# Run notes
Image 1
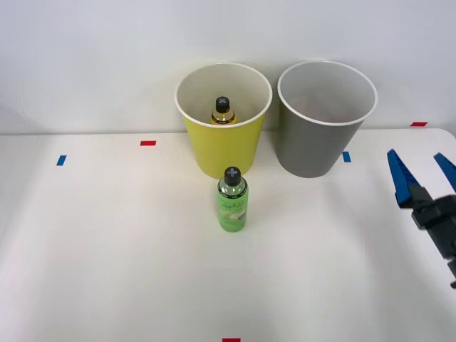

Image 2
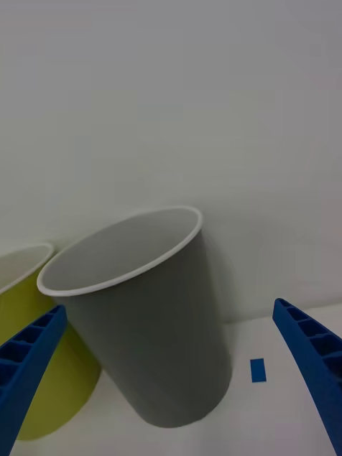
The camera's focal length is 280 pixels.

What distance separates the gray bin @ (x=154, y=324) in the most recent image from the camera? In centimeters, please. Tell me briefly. I'd estimate 29.3 cm.
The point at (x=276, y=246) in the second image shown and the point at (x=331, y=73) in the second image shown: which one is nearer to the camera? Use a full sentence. The point at (x=331, y=73) in the second image shown is closer.
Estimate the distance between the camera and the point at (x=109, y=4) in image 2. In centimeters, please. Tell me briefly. Maybe 33.3 cm.
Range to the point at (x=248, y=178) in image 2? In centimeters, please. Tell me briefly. I'd estimate 39.3 cm.
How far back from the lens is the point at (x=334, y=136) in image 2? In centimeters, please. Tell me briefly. The point at (x=334, y=136) in image 2 sits about 35.9 cm away.
